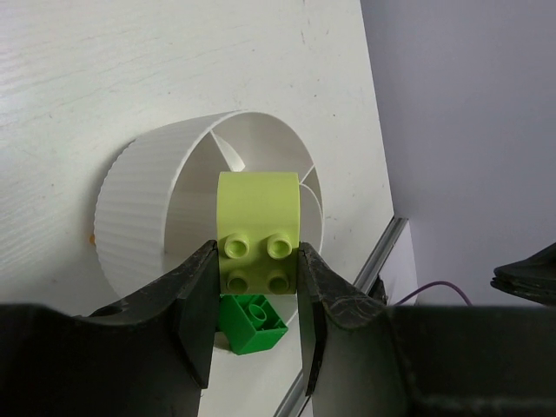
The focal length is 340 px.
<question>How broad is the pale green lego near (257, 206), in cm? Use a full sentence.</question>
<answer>The physical width of the pale green lego near (257, 206) comes out to 3.1 cm.</answer>
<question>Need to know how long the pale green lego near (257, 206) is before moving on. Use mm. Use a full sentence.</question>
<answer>Based on the photo, the length of the pale green lego near (257, 206) is estimated at 48 mm.</answer>
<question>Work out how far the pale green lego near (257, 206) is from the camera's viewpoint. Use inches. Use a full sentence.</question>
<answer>The camera sees the pale green lego near (257, 206) at a depth of 5.1 in.</answer>
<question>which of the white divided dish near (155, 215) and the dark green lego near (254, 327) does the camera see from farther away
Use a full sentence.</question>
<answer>For the white divided dish near (155, 215) versus the dark green lego near (254, 327), the deeper object is the dark green lego.</answer>
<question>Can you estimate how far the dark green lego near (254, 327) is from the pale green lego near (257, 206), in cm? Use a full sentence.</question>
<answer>The dark green lego near (254, 327) lies at a distance from the pale green lego near (257, 206) of about 8.7 cm.</answer>
